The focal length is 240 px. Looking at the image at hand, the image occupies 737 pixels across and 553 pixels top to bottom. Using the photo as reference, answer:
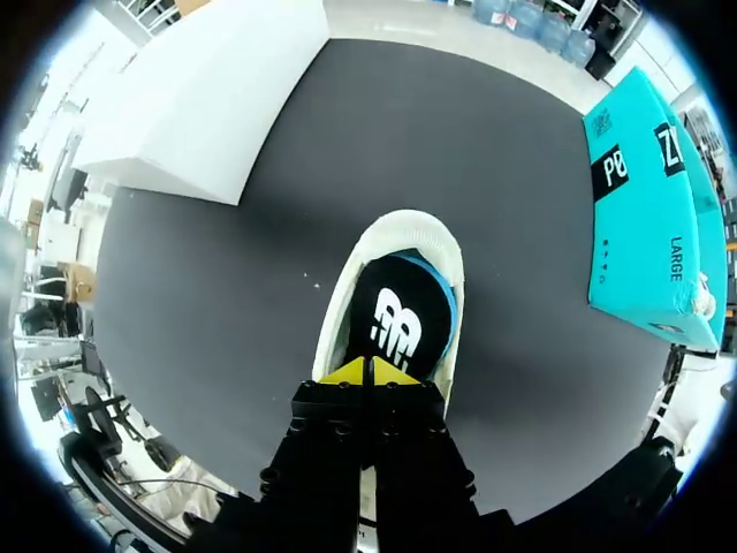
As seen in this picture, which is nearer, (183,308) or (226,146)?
(226,146)

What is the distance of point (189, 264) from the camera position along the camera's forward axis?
234 mm

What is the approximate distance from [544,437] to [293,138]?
46.2cm

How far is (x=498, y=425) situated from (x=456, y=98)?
37.2 centimetres

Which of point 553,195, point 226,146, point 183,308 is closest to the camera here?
point 226,146

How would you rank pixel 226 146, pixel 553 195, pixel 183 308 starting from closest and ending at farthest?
pixel 226 146, pixel 553 195, pixel 183 308

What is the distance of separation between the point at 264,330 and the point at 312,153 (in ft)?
0.612

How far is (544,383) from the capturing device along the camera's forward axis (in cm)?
19.4

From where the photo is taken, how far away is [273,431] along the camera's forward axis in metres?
0.213

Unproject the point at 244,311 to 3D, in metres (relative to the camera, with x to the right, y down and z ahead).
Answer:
(-0.128, 0.041, 0.224)

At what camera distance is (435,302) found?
0.362 ft

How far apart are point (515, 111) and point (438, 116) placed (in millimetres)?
111

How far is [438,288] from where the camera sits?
109 mm

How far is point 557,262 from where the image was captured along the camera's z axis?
0.661 ft

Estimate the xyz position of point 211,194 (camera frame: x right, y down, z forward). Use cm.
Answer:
(-15.5, -7.6, 19.3)

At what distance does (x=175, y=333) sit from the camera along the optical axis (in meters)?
0.231

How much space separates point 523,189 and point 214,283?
1.137 feet

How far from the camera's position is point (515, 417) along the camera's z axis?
194 millimetres

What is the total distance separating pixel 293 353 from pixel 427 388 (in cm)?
17.0

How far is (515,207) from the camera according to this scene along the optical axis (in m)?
0.209

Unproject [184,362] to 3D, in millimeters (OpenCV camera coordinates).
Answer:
(-235, 115, 227)

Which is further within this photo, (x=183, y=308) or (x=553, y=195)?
(x=183, y=308)
